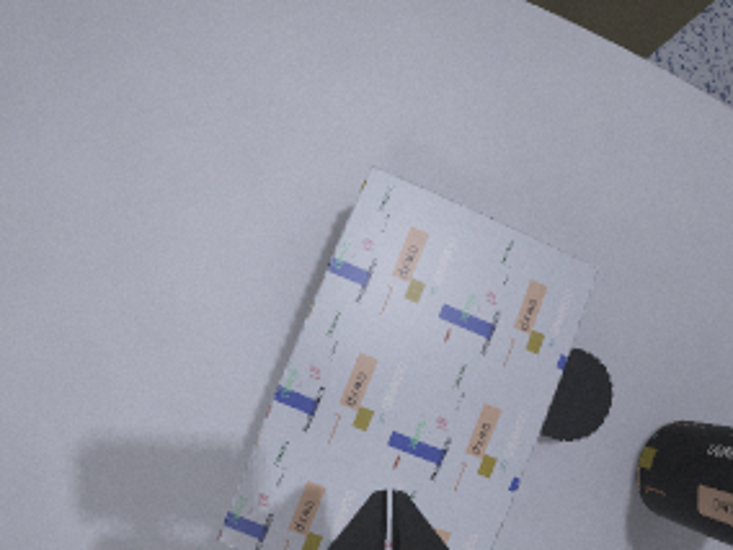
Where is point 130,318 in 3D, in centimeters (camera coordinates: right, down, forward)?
(-11.0, 2.0, 28.7)

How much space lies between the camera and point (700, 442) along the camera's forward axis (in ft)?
0.849

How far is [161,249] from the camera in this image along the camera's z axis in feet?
0.959

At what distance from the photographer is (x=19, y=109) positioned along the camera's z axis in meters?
0.293

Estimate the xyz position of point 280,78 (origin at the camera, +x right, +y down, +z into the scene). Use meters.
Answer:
(-0.043, -0.097, 0.308)

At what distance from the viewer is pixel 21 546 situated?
267 millimetres

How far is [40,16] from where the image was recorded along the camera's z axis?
0.300 metres

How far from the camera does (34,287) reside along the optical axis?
0.284 m

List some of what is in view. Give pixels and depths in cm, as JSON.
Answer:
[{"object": "cap", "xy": [579, 398], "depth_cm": 28.1}, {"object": "box", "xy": [411, 380], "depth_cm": 23.4}]

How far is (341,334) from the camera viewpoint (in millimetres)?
233

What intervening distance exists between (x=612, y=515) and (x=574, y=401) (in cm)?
7.4

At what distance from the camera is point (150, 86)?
301mm
